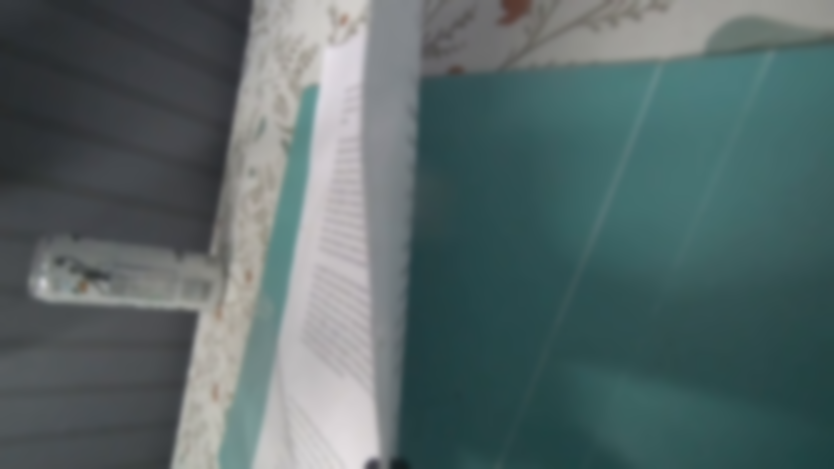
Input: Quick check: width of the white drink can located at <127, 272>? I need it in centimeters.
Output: 5.3
